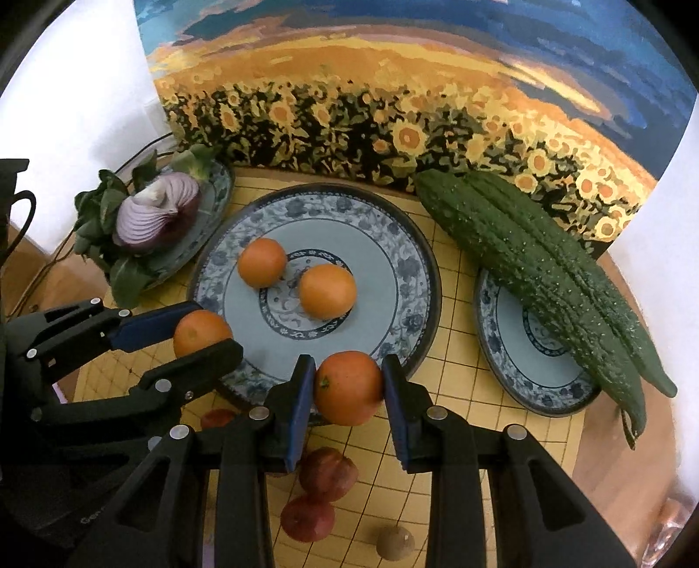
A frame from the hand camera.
the small plate at x=542, y=376 distance from lens: 14.9 centimetres
lens-to-yellow grid mat at x=455, y=350 distance: 16.6 centimetres
more distant of the spot at pixel x=576, y=290 / the large blue-patterned plate at x=406, y=262: the large blue-patterned plate at x=406, y=262
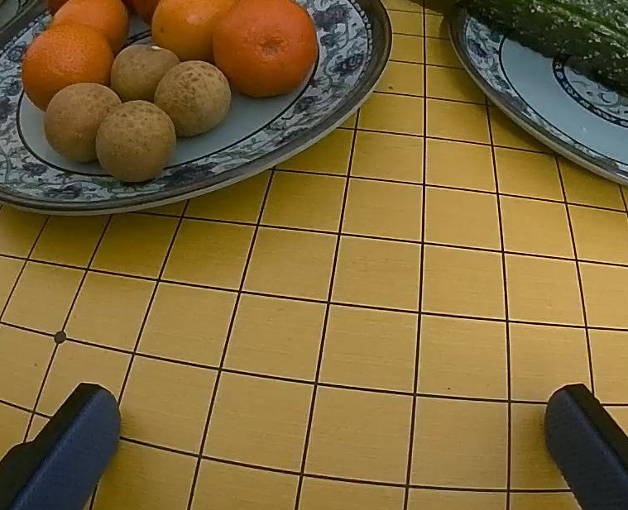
the long green bumpy cucumber at x=606, y=29 distance from lens: 14.3 centimetres
lens-to-spot at pixel x=560, y=122 distance: 16.2 centimetres
more distant of the spot at pixel x=417, y=79 / the spot at pixel x=525, y=169: the spot at pixel x=417, y=79
